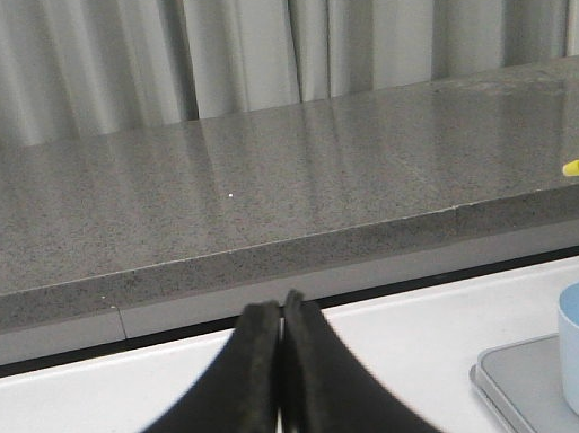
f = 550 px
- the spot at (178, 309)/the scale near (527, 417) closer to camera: scale near (527, 417)
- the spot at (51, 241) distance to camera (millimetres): 648
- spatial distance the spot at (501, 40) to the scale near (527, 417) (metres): 1.00
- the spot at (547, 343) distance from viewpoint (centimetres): 48
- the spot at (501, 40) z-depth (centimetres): 120
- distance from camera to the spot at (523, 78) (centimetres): 111
